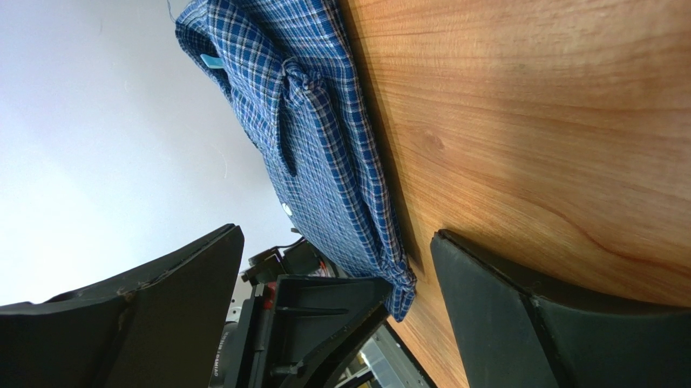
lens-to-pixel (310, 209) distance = 231 mm
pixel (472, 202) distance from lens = 118 mm
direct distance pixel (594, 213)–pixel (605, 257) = 11 mm
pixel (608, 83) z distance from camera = 60 mm
